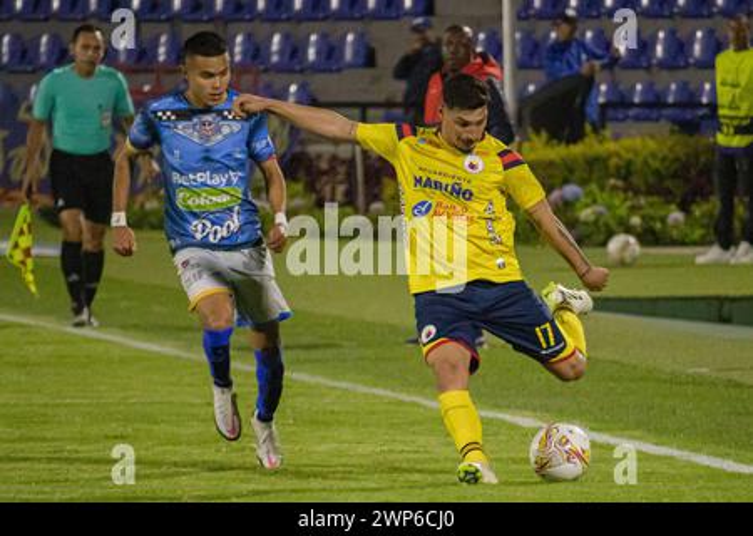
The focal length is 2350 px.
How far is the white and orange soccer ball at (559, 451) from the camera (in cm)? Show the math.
Edge pixels: (529, 451), (591, 451)
True span: about 27.8 cm
Span in the image = 591 - 529 = 62 px
Distance from the camera = focal length * true span / span in the image = 2350 * 27.8 / 62 = 1053.7 cm
